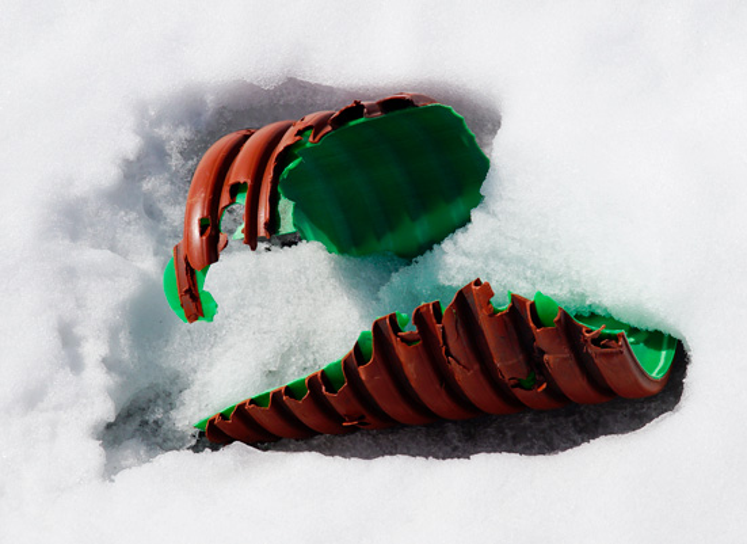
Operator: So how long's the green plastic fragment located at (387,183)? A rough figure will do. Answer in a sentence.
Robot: It comes to about 18 cm.
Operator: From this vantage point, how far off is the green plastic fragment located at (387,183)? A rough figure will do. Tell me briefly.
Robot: 121 cm from the camera.
